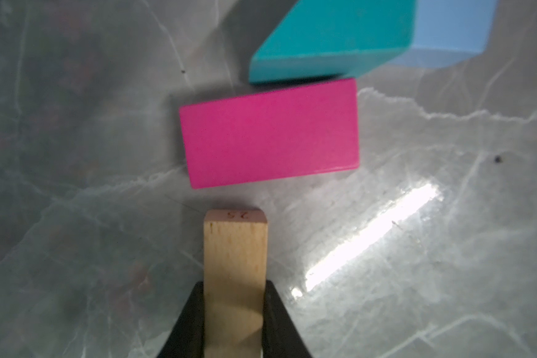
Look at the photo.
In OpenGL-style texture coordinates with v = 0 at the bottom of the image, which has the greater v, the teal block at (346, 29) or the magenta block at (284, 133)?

the teal block

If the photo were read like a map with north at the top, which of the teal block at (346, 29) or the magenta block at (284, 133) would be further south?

the magenta block

